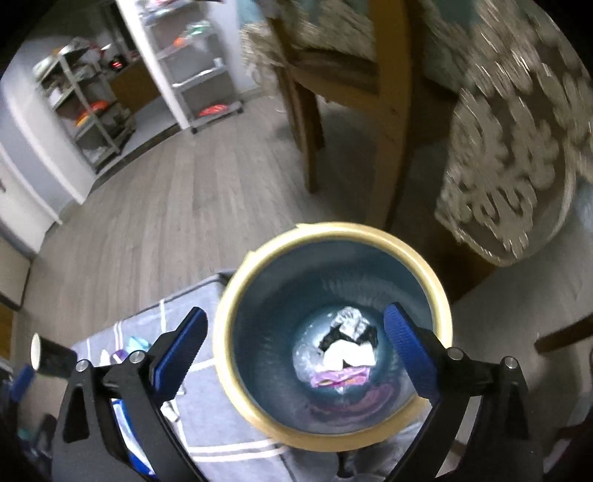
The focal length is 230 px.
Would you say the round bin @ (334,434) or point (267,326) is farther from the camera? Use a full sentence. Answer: Of the round bin @ (334,434) and point (267,326), the one farther from the camera is point (267,326).
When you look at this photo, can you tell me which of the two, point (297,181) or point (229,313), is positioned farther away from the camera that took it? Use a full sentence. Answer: Out of point (297,181) and point (229,313), the one further from the camera is point (297,181).
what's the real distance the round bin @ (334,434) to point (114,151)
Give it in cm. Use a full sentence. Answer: The direct distance between the round bin @ (334,434) and point (114,151) works out to 241.2 cm.
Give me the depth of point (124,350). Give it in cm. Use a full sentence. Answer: The photo places point (124,350) at a depth of 23.2 cm.
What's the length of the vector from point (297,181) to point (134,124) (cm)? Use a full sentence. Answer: The distance of point (297,181) from point (134,124) is about 238.8 cm.
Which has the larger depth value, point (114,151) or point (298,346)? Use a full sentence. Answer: In terms of distance to the camera, between point (114,151) and point (298,346) the larger belongs to point (114,151).
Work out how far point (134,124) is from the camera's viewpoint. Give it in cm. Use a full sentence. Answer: In this image, the depth of point (134,124) is roughly 179.6 cm.
